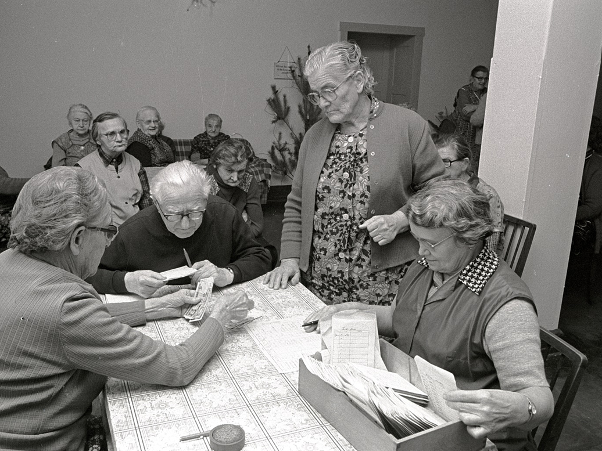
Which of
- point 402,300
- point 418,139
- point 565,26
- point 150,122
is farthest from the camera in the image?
point 150,122

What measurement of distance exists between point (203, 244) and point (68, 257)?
3.63 ft

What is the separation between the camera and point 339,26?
9019 mm

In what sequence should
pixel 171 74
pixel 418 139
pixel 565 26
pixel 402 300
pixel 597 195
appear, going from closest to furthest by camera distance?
1. pixel 402 300
2. pixel 418 139
3. pixel 565 26
4. pixel 597 195
5. pixel 171 74

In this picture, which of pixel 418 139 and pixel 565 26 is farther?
pixel 565 26

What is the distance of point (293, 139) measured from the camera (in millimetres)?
9119

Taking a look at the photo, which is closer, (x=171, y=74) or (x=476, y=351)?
(x=476, y=351)

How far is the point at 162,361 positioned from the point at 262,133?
7438 mm

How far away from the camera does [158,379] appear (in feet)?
5.74

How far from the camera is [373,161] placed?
103 inches

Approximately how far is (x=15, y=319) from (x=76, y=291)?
0.17 meters

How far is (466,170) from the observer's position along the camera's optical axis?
12.4 ft

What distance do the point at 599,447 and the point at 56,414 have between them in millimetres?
2883

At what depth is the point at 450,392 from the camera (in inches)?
56.9

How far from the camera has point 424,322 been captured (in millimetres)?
1956

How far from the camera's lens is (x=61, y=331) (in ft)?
5.11

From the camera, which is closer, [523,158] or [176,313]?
[176,313]

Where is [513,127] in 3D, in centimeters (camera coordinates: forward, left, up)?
(348, -133, 61)

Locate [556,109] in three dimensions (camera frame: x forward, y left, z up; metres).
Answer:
(3.40, -1.56, 0.71)

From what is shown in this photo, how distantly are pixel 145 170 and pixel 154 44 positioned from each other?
335 centimetres

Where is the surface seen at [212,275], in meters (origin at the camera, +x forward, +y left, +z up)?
(2.62, 0.42, -0.24)

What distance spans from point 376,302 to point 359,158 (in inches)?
27.9

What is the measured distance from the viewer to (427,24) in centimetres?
962
